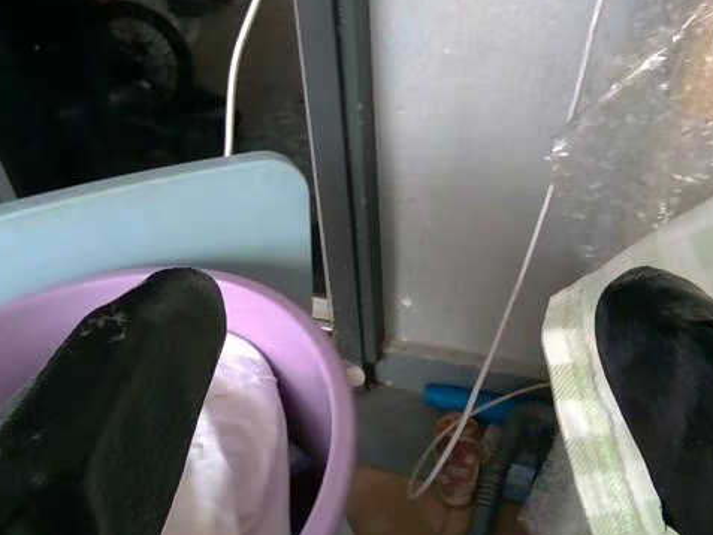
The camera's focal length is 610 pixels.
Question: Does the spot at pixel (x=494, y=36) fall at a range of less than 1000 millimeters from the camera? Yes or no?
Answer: yes

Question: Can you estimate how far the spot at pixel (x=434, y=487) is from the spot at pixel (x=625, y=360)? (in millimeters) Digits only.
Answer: 967

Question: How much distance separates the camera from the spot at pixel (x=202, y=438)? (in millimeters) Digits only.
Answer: 388

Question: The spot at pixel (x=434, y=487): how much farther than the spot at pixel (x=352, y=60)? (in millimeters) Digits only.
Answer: 188

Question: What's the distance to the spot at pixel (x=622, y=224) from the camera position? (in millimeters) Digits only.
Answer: 264

